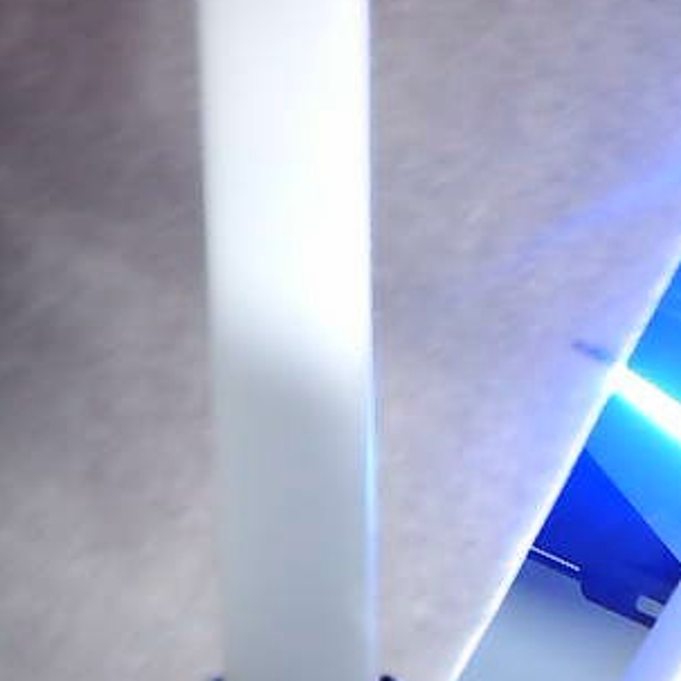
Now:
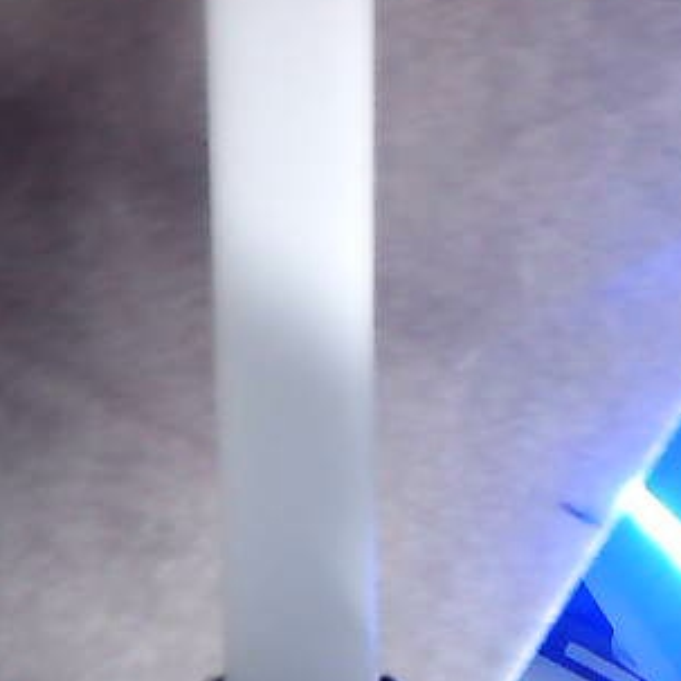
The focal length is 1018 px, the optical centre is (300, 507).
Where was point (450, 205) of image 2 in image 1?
[441, 66]
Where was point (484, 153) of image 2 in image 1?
[468, 15]
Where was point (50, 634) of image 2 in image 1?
[114, 499]
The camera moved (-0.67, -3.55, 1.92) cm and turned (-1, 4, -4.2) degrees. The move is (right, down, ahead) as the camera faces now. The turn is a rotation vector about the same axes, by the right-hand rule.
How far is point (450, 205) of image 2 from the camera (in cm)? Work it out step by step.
Same point in image 1: (441, 66)
Lens distortion: small
Without the rotation = (441, 66) rotated by (1, -4, 4.2) degrees = (402, 57)
Parallax in y = 57 - 205 = -148 px
Pixels from centre = 57 - 507 = -450 px
Depth = (focal length * move down - pixels from centre * move ahead) / parallax = (1018 * (-3.55) - (-450) * 1.92) / (-148) = (-3613.9 - (-864)) / (-148) = -2749.9 / (-148) = 18.6 cm
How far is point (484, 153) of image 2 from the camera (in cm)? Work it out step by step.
Same point in image 1: (468, 15)
Lens distortion: small
Without the rotation = (468, 15) rotated by (1, -4, 4.2) degrees = (433, 9)
Parallax in y = 9 - 153 = -144 px
Pixels from centre = 9 - 507 = -498 px
Depth = (focal length * move down - pixels from centre * move ahead) / parallax = (1018 * (-3.55) - (-498) * 1.92) / (-144) = (-3613.9 - (-956.16)) / (-144) = -2657.74 / (-144) = 18.5 cm
